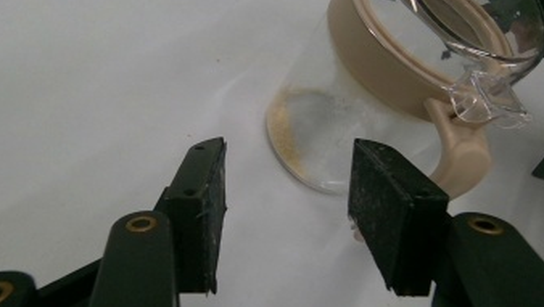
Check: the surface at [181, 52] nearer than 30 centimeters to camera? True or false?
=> true
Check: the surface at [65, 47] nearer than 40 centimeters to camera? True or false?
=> true
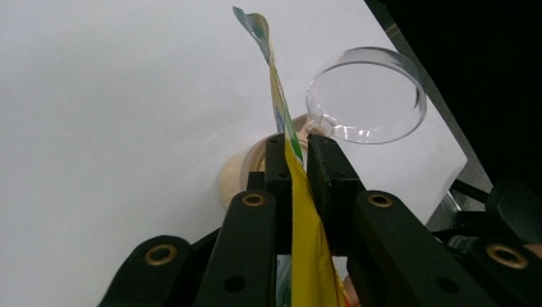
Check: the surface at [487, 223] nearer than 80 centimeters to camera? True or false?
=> true
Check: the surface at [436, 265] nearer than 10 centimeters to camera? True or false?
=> true
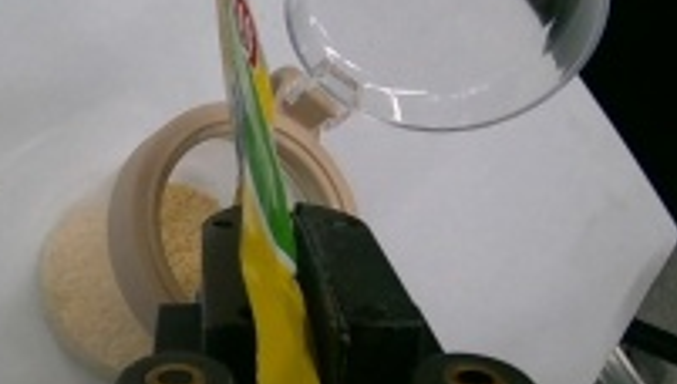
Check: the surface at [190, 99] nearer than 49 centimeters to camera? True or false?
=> true
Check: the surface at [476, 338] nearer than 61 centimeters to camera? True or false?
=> true
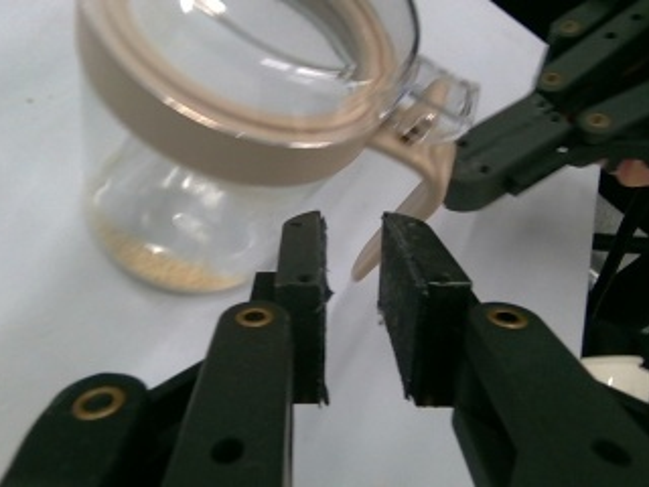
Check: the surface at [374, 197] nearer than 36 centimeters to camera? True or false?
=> true
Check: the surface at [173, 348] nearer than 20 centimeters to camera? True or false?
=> true
